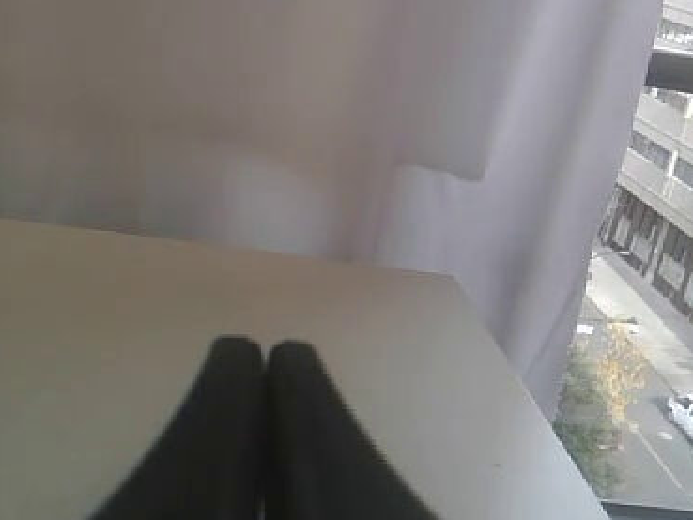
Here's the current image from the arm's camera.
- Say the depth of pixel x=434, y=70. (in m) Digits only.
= 0.706
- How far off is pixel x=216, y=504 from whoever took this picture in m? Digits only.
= 0.080
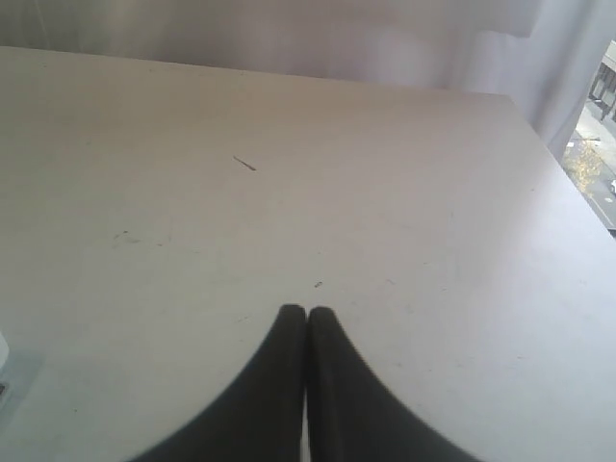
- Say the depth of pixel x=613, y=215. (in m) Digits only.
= 1.564
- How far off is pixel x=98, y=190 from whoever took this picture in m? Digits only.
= 0.420
